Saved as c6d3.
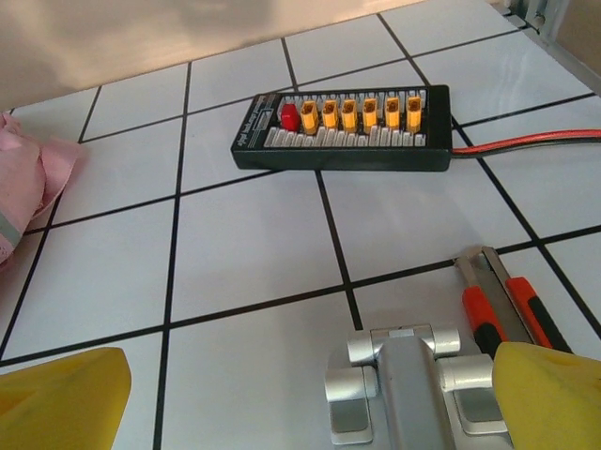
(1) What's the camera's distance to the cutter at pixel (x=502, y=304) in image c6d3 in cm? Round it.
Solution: Roughly 16 cm from the viewpoint.
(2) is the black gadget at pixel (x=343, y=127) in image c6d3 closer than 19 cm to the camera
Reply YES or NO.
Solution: NO
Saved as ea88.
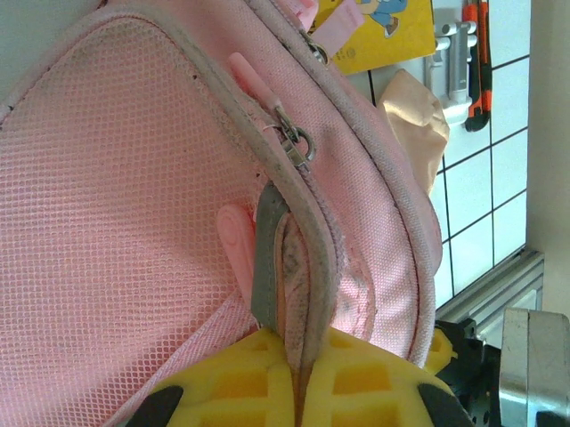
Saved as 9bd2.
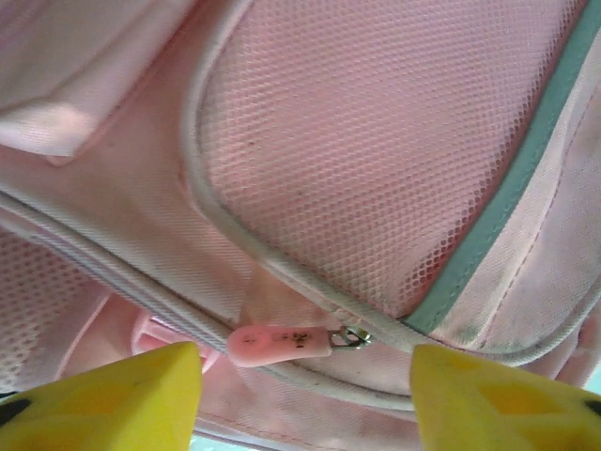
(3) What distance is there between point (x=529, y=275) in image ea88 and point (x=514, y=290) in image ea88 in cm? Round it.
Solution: Somewhere around 5 cm.
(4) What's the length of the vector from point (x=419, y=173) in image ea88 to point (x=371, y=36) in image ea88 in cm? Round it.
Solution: The distance is about 14 cm.
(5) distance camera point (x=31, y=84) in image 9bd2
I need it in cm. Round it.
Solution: About 10 cm.
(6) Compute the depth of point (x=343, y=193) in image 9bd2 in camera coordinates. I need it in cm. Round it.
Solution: Roughly 10 cm.
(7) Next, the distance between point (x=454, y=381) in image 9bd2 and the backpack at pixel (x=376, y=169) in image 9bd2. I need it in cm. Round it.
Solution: Around 6 cm.
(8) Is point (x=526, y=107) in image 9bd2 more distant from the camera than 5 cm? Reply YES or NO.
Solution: YES
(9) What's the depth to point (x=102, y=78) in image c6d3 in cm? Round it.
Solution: The depth is 39 cm.
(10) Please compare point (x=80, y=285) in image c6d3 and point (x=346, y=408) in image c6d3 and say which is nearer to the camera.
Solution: Point (x=346, y=408) in image c6d3 is closer.
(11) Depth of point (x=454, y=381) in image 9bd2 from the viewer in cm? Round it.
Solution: The depth is 7 cm.
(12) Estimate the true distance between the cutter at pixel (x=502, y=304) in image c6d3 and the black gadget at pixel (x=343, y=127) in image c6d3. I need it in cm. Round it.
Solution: Somewhere around 15 cm.
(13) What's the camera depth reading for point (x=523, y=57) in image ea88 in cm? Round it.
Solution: Depth: 48 cm.
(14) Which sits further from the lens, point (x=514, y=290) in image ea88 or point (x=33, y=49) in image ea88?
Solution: Farther: point (x=514, y=290) in image ea88
